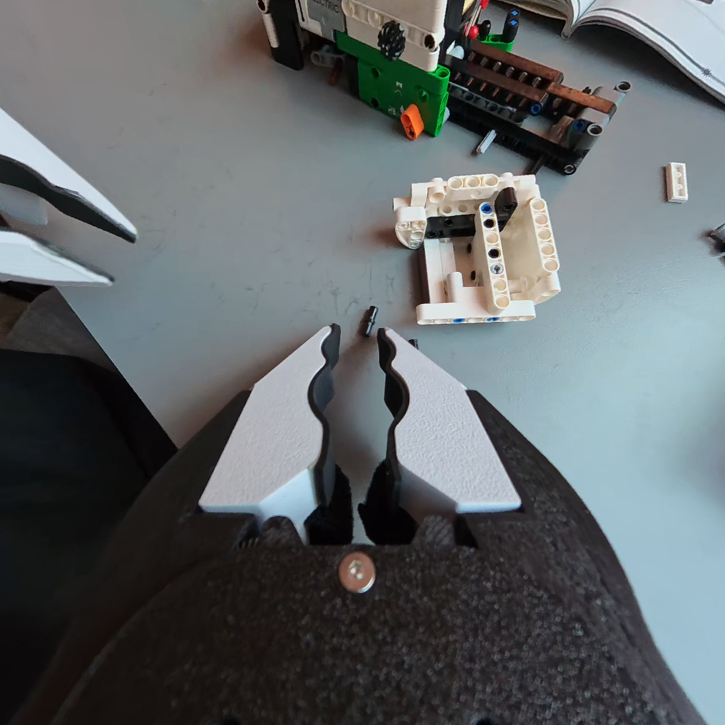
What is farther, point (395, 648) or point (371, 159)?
point (371, 159)

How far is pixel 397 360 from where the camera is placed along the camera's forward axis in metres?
0.109

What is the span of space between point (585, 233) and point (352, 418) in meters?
0.161

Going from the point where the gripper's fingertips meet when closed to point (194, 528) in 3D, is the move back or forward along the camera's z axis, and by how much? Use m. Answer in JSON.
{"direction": "back", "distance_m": 0.093}

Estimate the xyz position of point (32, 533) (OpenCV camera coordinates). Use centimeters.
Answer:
(-15.5, 8.0, 14.3)

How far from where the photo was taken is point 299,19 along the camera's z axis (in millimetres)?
172

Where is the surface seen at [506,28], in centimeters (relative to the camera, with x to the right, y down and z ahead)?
(8.6, -20.1, 18.3)

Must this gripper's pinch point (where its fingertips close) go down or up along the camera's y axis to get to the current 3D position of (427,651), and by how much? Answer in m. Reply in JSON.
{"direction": "down", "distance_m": 0.055}

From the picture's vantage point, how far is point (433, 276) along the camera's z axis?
15.6 centimetres

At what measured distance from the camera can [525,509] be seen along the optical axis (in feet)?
0.205

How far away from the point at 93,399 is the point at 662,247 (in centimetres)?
37.0

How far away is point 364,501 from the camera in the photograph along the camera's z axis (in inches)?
5.52

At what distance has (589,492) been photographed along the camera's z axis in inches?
5.38

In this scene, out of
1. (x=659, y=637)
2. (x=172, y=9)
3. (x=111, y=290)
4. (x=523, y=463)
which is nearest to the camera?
(x=523, y=463)

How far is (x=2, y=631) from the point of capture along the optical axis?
11.9 centimetres

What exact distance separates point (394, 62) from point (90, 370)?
11.61 inches

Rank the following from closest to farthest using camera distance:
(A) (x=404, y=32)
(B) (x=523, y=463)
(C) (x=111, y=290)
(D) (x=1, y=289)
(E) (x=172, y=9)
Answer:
(B) (x=523, y=463) < (A) (x=404, y=32) < (C) (x=111, y=290) < (E) (x=172, y=9) < (D) (x=1, y=289)

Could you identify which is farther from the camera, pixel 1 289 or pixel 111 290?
pixel 1 289

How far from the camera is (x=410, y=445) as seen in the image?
0.076 metres

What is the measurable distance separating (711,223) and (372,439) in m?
0.216

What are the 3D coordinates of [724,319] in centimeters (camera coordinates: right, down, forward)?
(18.1, -2.2, 15.2)

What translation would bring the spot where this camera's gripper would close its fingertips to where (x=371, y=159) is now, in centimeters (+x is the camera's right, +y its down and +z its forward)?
(0.6, -10.8, 3.2)

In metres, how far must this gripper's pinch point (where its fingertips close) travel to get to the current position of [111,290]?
0.144

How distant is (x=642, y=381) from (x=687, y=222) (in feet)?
0.318

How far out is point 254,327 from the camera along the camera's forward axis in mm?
162

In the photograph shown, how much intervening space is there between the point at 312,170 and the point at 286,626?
0.210 metres

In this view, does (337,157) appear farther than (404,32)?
Yes
